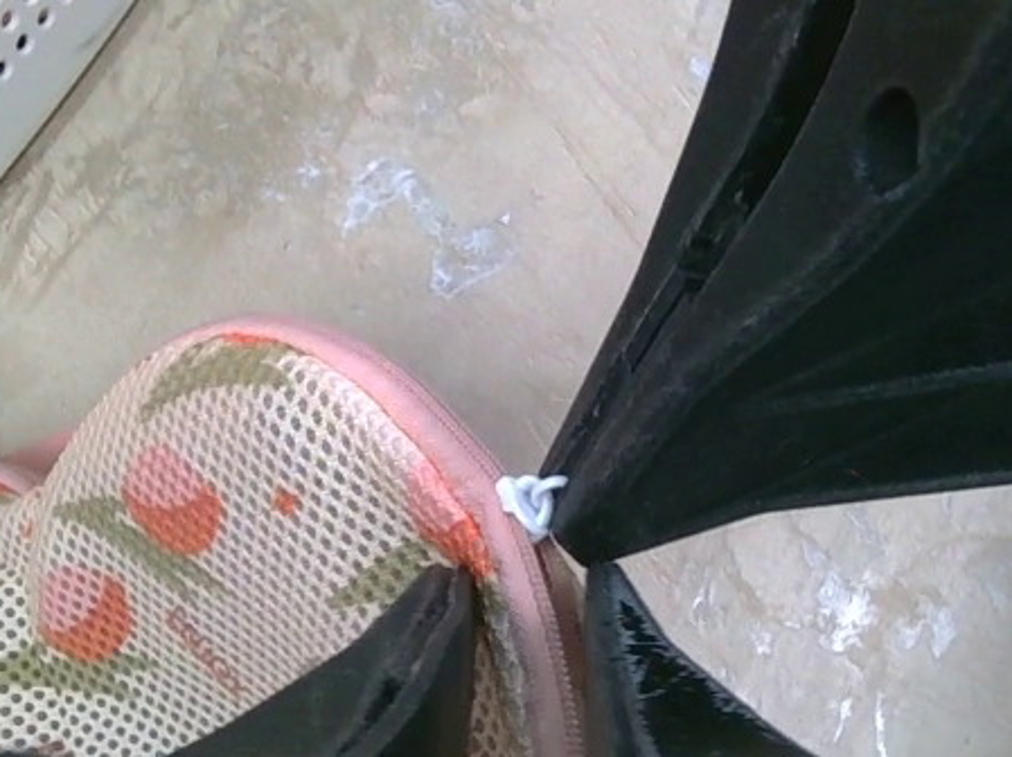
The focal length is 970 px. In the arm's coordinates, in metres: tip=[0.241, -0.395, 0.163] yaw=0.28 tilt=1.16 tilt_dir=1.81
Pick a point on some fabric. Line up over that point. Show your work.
Fabric: pixel (61, 616)
Spot straight below the gripper: (529, 581)
Gap right in the image ≈ -0.097 m
Gap up in the image ≈ 0.003 m
Image right, in the arm's axes = (cos(yaw), sin(yaw)) = (cos(0.28), sin(0.28)) = (0.961, 0.276)
Image up, in the arm's axes = (-sin(yaw), cos(yaw)) = (-0.276, 0.961)
Move = gap right × image right + gap up × image up = -0.097 × (0.961, 0.276) + 0.003 × (-0.276, 0.961) = (-0.094, -0.024) m
Target = tip + move = (0.241, -0.395) + (-0.094, -0.024) = (0.147, -0.419) m
Distance to move = √((-0.094)² + (-0.024)²) = 0.097 m
Lined up to begin with (within 0.02 m)? 0.097 ≥ 0.02, so no
